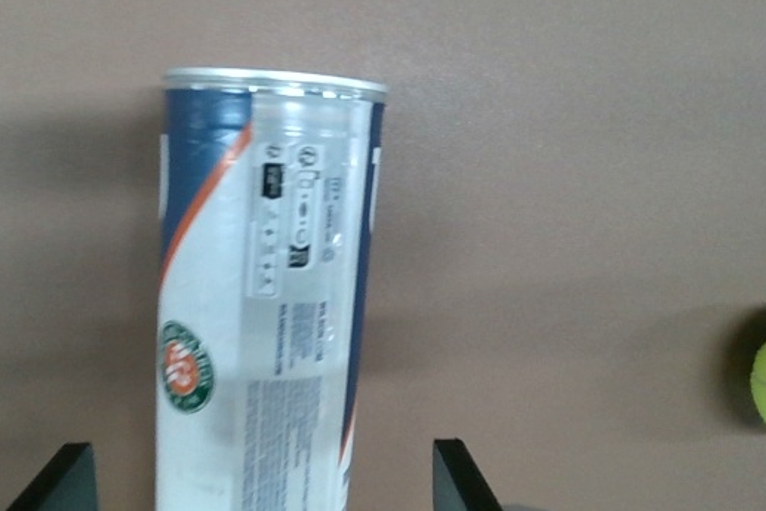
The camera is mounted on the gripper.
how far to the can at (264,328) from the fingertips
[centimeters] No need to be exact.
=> 3
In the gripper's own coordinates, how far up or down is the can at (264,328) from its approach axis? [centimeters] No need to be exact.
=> 3 up
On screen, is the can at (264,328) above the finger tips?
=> yes
